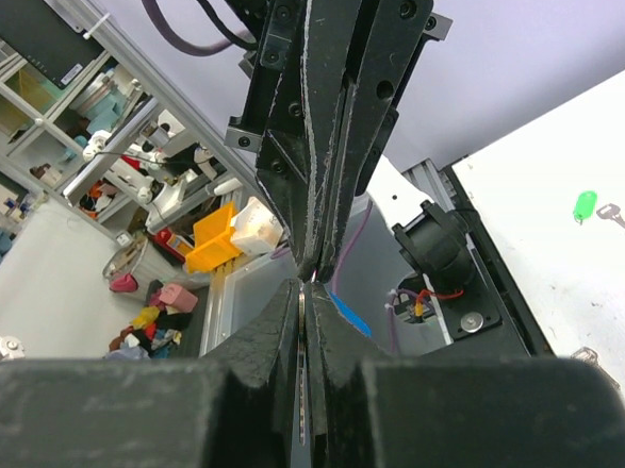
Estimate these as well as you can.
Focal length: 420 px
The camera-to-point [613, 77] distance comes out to 0.682 meters.
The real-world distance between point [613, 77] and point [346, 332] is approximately 0.810 meters.
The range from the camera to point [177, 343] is 2.491 meters.
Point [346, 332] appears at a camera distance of 0.095 meters.
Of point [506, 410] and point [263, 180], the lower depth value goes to point [506, 410].
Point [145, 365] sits 0.033 meters from the camera.
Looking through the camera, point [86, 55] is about 0.723 meters away.
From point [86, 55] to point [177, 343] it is 2.057 meters.
